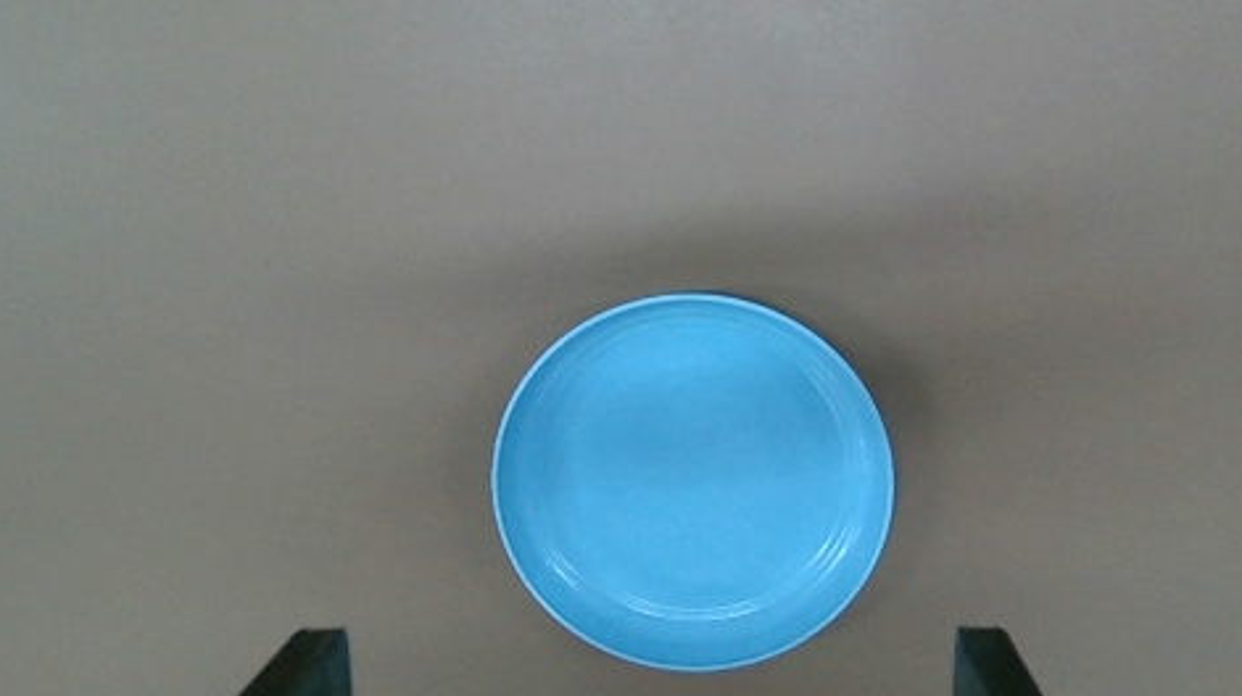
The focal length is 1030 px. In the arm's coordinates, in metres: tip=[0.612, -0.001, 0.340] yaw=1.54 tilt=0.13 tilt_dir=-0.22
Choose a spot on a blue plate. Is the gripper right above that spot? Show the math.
Blue plate: pixel (692, 481)
Spot straight below the gripper: (716, 243)
Error right in the image: about -0.013 m
Error up in the image: about -0.121 m
Image right, in the arm's axes = (cos(yaw), sin(yaw)) = (cos(1.54), sin(1.54)) = (0.031, 1.000)
Image up, in the arm's axes = (-sin(yaw), cos(yaw)) = (-1.000, 0.031)
Move = error right * image right + error up * image up = -0.013 * (0.031, 1.000) + (-0.121) * (-1.000, 0.031) = (0.121, -0.017) m
New position = tip + move = (0.612, -0.001) + (0.121, -0.017) = (0.733, -0.018) m
Distance to move = sqrt(0.121^2 + (-0.017)^2) = 0.122 m
Lined up (within 0.02 m)? 0.122 >= 0.02, so no
